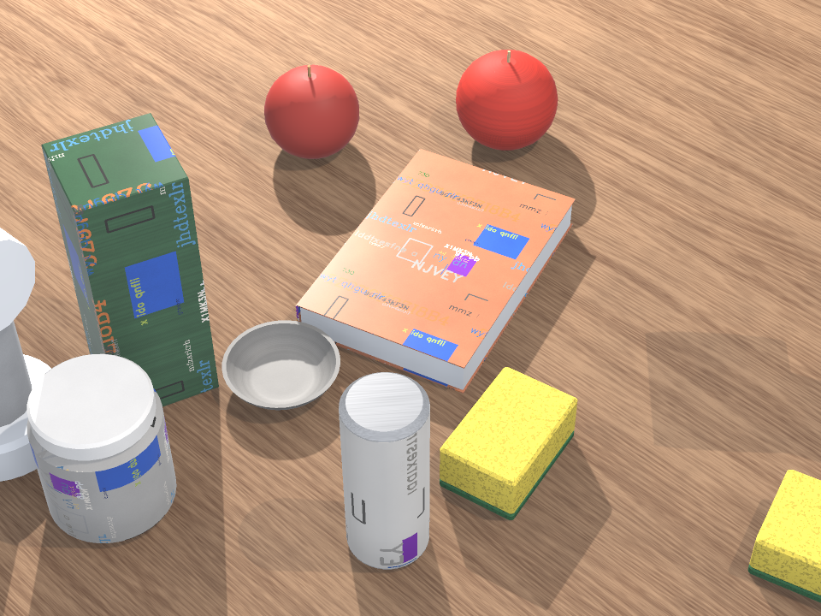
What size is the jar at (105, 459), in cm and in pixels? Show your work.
True span ≈ 11.9 cm
Edge pixels: (76, 358), (128, 538)
Span in pixels = √((128 − 76)² + (538 − 358)²) = 187 px
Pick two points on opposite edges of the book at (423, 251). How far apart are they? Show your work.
True span ≈ 13.7 cm
Edge pixels: (368, 215), (516, 311)
Span in pixels = √((516 − 368)² + (311 − 215)²) = 176 px
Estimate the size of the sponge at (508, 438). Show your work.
True span ≈ 9.3 cm
Edge pixels: (466, 498), (547, 385)
Span in pixels = √((547 − 466)² + (498 − 385)²) = 139 px
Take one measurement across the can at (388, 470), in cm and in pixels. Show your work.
True span ≈ 5.2 cm
Edge pixels: (342, 470), (429, 470)
Span in pixels = 429 − 342 = 87 px
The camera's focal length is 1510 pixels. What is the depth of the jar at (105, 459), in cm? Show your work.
Depth = focal length × true span ÷ span in pixels = 1510 × 11.9 ÷ 187 = 96.1 cm
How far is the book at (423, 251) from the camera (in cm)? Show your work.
Depth = focal length × true span ÷ span in pixels = 1510 × 13.7 ÷ 176 = 117.5 cm
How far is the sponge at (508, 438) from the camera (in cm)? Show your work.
Depth = focal length × true span ÷ span in pixels = 1510 × 9.3 ÷ 139 = 101.0 cm
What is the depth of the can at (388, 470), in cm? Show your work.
Depth = focal length × true span ÷ span in pixels = 1510 × 5.2 ÷ 87 = 90.3 cm
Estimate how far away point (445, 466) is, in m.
0.978
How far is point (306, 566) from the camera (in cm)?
95.3
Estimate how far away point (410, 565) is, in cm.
95.4
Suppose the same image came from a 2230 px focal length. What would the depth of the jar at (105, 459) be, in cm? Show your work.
Depth = focal length × true span ÷ span in pixels = 2230 × 11.9 ÷ 187 = 141.9 cm
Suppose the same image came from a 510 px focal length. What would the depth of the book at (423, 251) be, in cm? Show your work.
Depth = focal length × true span ÷ span in pixels = 510 × 13.7 ÷ 176 = 39.7 cm
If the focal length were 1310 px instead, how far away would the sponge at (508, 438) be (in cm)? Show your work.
Depth = focal length × true span ÷ span in pixels = 1310 × 9.3 ÷ 139 = 87.6 cm
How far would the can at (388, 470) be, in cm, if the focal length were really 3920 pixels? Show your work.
Depth = focal length × true span ÷ span in pixels = 3920 × 5.2 ÷ 87 = 234.3 cm
